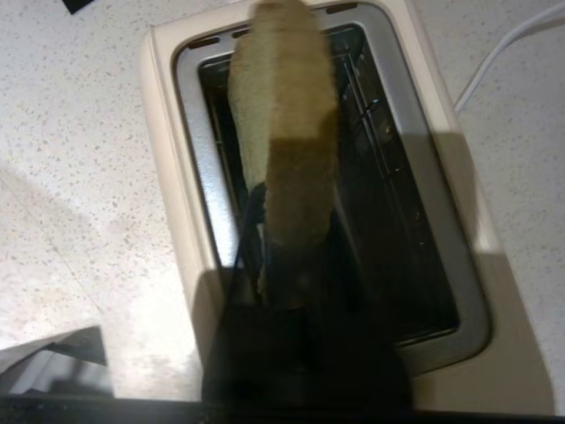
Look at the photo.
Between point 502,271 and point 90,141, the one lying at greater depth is point 90,141.
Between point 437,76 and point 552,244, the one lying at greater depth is point 552,244.
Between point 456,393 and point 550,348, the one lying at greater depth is point 550,348.
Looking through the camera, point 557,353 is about 12 inches away.
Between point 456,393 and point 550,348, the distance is 9 inches.
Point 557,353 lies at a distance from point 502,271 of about 9 inches.
